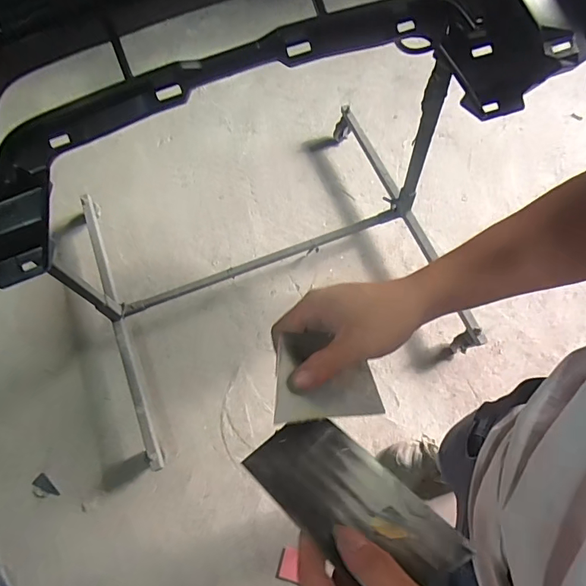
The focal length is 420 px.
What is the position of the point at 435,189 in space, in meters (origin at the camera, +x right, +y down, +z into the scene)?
(0.532, -0.386, 1.578)

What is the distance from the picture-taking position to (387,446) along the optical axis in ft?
4.229

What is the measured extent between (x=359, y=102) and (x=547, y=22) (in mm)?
1440

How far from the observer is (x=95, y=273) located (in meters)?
1.455

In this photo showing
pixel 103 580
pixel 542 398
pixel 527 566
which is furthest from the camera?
pixel 103 580

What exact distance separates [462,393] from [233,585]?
852mm

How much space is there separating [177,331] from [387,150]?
1.028 m

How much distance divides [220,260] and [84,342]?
52.7cm

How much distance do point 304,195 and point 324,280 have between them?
0.340 metres

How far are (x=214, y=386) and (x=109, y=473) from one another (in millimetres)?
401

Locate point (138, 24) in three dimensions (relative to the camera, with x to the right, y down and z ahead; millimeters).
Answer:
(-144, -250, 394)

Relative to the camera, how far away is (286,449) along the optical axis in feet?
1.019

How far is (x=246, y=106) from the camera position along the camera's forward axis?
1.639 meters

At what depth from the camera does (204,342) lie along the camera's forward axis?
54.38 inches

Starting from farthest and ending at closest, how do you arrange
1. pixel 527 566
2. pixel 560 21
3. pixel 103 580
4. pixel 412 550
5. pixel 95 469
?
pixel 95 469
pixel 103 580
pixel 560 21
pixel 527 566
pixel 412 550

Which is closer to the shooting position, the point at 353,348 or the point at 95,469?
the point at 353,348

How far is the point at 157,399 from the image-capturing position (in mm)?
1280

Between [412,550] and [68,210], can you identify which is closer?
[412,550]

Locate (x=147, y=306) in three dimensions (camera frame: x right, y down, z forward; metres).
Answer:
(-0.464, 0.043, 1.348)

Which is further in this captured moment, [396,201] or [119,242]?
[119,242]

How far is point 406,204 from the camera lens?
136.0 centimetres

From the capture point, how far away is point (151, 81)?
0.403 meters

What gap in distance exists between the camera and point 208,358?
1.366 m
